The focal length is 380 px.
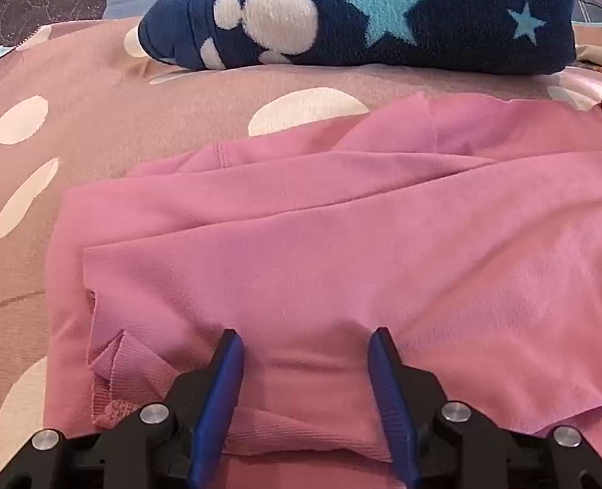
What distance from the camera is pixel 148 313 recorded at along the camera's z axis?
113 millimetres

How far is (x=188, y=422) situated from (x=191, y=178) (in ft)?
0.341

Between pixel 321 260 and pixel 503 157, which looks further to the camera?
pixel 503 157

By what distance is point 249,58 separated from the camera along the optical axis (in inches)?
11.16

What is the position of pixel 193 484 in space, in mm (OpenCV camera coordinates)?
(-21, 47, 62)

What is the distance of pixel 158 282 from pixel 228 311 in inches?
0.99

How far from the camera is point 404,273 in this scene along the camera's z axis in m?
0.121

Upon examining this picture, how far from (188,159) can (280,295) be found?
0.095 m

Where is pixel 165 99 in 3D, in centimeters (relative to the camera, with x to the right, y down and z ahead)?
(-9.7, -10.4, 24.9)

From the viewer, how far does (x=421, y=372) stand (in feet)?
0.299

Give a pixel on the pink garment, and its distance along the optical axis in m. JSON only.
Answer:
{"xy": [500, 239], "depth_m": 0.126}

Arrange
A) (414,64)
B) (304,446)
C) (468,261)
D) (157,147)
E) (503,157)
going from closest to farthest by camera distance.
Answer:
1. (304,446)
2. (468,261)
3. (503,157)
4. (157,147)
5. (414,64)

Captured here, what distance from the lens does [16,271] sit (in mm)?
153

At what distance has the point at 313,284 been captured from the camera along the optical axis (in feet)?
0.392

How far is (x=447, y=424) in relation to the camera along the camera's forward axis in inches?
2.79

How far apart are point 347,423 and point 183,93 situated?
238 millimetres

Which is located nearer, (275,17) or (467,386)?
(467,386)

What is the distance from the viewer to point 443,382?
9.9cm

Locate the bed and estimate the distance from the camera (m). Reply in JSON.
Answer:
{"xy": [162, 133], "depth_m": 0.211}
